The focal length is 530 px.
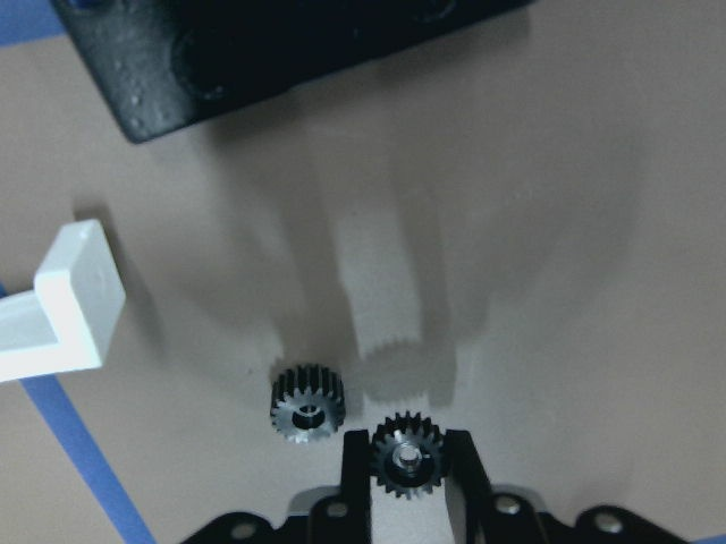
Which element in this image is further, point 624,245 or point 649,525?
point 624,245

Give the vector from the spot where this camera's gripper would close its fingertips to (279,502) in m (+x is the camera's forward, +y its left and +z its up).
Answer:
(0.020, 0.042, -0.021)

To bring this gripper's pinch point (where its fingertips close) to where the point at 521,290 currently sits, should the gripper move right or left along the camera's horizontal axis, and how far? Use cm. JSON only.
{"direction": "right", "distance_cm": 3.2}

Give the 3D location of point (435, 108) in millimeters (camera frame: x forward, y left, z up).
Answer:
(122, -16, 38)

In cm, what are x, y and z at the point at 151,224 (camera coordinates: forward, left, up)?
(12.8, 5.2, 1.2)

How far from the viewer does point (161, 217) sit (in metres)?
0.127

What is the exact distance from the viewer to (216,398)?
0.156m

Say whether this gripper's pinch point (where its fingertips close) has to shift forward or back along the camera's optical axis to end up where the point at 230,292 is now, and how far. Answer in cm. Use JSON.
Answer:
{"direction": "back", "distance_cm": 2.1}

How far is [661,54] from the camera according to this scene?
0.122 metres

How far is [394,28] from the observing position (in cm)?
10.3

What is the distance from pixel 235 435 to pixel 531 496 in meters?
0.112

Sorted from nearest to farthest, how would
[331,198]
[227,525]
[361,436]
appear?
[227,525] < [331,198] < [361,436]

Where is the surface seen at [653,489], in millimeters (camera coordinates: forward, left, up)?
(201, -111, -83)

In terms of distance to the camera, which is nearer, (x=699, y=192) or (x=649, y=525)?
(x=649, y=525)

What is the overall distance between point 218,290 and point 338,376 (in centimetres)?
4.4

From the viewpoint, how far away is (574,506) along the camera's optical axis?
7.90 inches

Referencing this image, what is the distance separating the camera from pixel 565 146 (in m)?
0.130

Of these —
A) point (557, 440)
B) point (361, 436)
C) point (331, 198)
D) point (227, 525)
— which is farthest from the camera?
point (557, 440)

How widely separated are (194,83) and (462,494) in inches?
4.30

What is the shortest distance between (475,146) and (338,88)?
0.117ft

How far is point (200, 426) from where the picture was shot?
0.160m

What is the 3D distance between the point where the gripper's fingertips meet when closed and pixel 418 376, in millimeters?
26

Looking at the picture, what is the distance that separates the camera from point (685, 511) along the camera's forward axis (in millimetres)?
211

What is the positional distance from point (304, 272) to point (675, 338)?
118mm

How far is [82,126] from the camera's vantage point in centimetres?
11.5

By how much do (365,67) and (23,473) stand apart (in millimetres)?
157

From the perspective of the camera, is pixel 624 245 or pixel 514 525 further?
pixel 624 245
